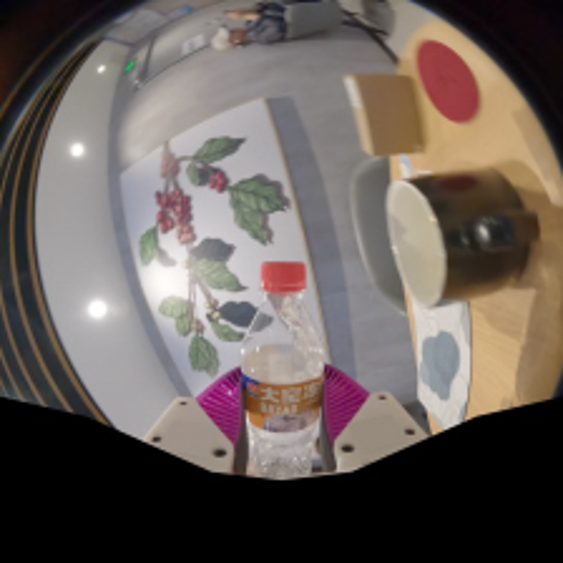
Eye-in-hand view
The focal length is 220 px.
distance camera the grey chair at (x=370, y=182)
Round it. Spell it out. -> Seventy-eight centimetres
